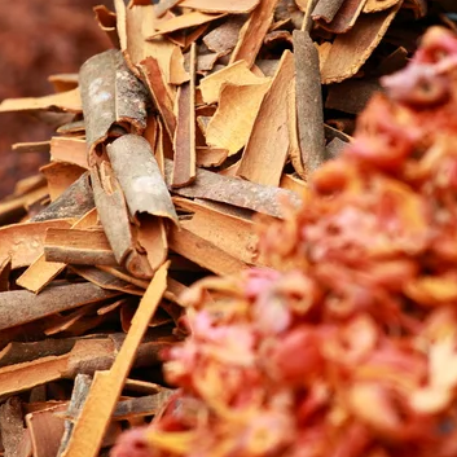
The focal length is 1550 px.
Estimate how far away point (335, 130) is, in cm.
68.5
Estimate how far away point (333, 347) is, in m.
0.48
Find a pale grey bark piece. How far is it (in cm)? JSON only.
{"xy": [236, 192], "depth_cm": 65.4}
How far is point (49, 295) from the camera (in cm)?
64.9
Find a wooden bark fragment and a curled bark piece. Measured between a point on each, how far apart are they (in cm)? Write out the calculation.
Wooden bark fragment: at (105, 396), depth: about 60.6 cm
Curled bark piece: at (308, 101), depth: about 67.4 cm
Difference in the image plane: about 14.3 cm
Depth difference = 67.4 - 60.6 = 6.8 cm
Total distance = sqrt(difference in the image plane^2 + depth difference^2) = sqrt(14.3^2 + 6.8^2) = 15.8 cm
